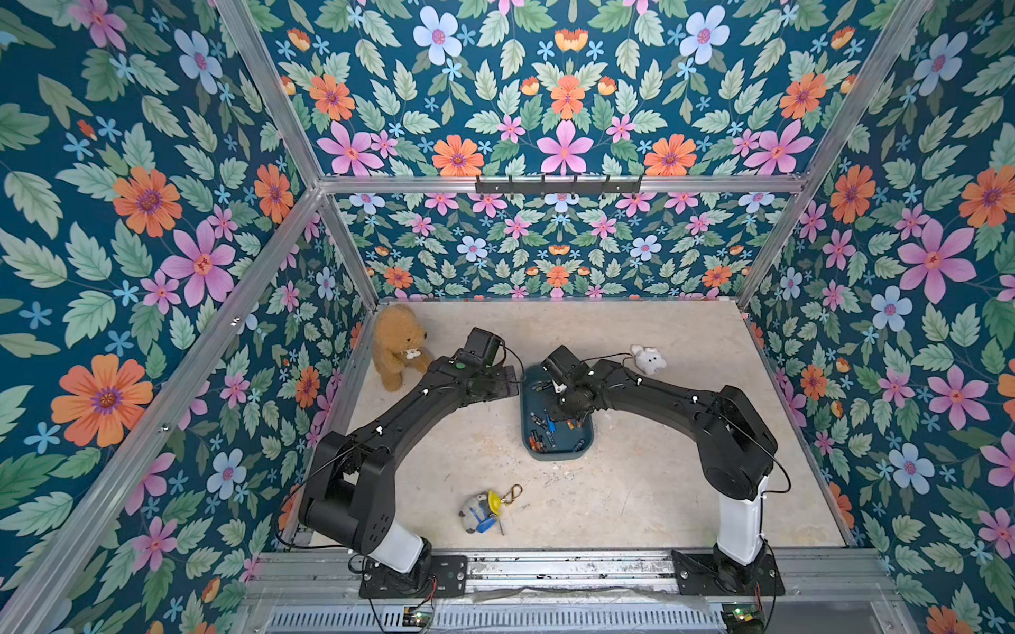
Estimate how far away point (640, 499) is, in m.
0.851
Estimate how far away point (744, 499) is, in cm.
51.0
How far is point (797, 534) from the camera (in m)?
0.807
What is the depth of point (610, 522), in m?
0.820
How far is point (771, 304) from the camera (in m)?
1.128
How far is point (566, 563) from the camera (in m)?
0.775
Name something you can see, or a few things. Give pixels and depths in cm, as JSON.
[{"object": "keychain toy with yellow cap", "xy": [480, 512], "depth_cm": 79.1}]
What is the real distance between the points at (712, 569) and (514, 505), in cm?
40.9
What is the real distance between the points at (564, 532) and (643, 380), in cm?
40.9
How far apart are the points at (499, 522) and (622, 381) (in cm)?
41.9
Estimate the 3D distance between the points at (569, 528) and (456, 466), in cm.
28.7
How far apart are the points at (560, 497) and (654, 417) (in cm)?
37.2
